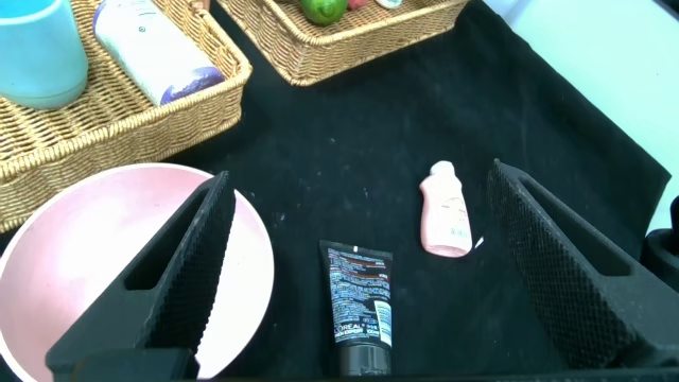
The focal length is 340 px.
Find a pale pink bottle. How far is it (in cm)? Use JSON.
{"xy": [447, 232], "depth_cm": 35.2}
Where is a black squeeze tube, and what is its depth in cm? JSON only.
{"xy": [357, 266], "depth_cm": 31.6}
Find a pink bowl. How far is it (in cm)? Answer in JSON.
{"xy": [86, 232], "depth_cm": 23.2}
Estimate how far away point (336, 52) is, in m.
0.416
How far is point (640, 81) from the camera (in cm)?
61.9
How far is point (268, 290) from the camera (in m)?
0.227
